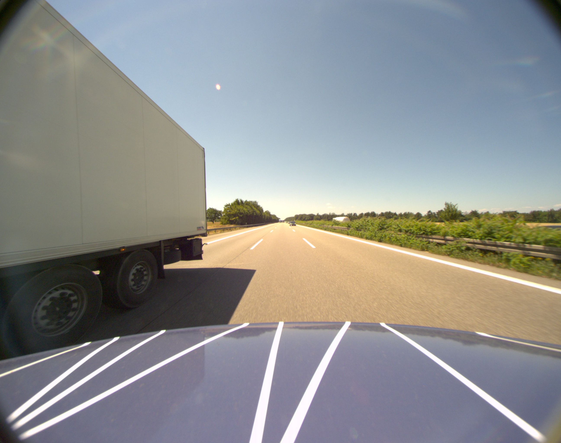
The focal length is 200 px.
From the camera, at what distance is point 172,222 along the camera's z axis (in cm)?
468

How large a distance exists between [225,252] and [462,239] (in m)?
10.5

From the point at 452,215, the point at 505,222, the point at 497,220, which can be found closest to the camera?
the point at 497,220

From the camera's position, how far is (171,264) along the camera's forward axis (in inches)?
192

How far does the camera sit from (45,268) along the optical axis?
214 centimetres

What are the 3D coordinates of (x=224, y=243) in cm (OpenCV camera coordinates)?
(-446, 154, 1531)

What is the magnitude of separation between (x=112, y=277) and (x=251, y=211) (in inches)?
2487

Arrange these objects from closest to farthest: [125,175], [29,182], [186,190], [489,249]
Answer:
[29,182] → [125,175] → [186,190] → [489,249]

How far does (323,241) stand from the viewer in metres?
15.0

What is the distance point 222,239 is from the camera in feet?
61.2

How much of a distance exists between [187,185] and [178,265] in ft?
7.20

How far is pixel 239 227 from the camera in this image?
46196 mm

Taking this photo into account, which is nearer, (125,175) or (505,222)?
(125,175)

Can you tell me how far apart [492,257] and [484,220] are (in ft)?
5.19

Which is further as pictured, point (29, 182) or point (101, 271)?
point (101, 271)

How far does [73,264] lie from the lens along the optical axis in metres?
2.43

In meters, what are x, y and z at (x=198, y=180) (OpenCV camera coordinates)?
(-2.61, -1.35, 6.18)

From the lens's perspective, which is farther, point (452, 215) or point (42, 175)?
point (452, 215)

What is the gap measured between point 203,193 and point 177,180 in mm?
1623

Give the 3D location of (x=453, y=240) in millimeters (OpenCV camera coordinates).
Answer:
(6858, 669, 7839)

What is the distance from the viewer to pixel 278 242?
48.3ft

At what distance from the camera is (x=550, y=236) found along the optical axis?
212 inches

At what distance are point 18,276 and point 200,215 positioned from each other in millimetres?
4443
